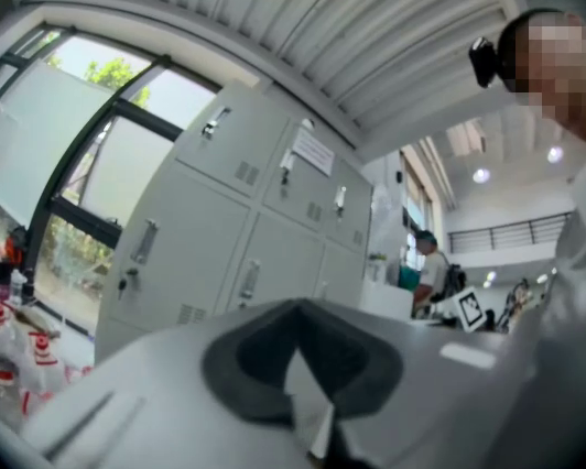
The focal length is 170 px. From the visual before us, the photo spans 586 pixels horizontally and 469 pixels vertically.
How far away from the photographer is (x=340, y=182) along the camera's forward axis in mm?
750

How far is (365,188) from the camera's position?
867 millimetres

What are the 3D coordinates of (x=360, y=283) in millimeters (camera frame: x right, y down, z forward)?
(322, 238, 752)

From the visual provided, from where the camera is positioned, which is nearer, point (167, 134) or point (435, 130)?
point (167, 134)

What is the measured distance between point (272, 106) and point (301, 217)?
0.49 metres

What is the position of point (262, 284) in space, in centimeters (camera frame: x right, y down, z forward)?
(-9.1, 15.1, 48.8)

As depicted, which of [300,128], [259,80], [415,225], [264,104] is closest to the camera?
[264,104]

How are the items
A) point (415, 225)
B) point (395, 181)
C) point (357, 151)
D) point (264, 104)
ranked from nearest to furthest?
point (264, 104), point (357, 151), point (395, 181), point (415, 225)

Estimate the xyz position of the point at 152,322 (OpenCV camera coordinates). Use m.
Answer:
(-0.344, 0.224, 0.317)

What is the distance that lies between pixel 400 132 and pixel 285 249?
1595mm

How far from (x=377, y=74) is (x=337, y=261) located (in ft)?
5.26

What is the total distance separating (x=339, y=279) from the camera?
26.51 inches

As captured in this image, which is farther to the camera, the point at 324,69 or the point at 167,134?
the point at 324,69

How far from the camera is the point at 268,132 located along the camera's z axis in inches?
21.77

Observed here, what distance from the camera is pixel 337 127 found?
1.47 metres

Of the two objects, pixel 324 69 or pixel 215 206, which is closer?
pixel 215 206

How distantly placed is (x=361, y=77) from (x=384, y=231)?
1408mm

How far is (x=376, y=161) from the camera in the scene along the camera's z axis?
197.1cm

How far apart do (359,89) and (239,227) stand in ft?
5.61

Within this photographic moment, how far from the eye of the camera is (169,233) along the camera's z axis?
1.198 feet

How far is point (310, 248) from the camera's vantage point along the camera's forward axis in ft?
1.98

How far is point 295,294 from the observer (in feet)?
1.80

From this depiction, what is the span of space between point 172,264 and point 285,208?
381mm
